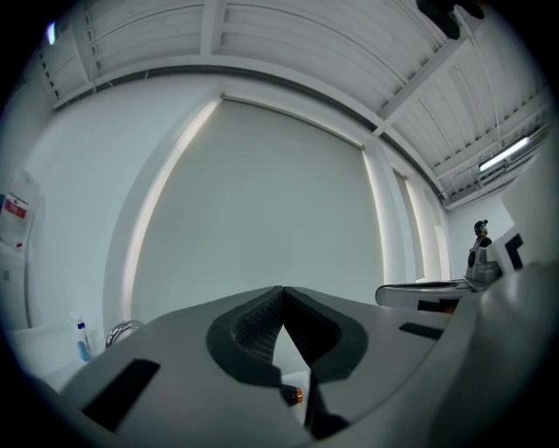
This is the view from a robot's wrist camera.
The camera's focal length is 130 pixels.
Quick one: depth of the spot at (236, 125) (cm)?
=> 76.6 centimeters
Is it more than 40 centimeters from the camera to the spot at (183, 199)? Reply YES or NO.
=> YES
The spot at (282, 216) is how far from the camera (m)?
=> 0.669 meters
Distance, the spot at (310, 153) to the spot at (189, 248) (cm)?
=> 96.1 centimeters
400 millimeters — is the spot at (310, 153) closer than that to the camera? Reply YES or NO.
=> NO
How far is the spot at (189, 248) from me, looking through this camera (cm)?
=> 48.7 centimeters
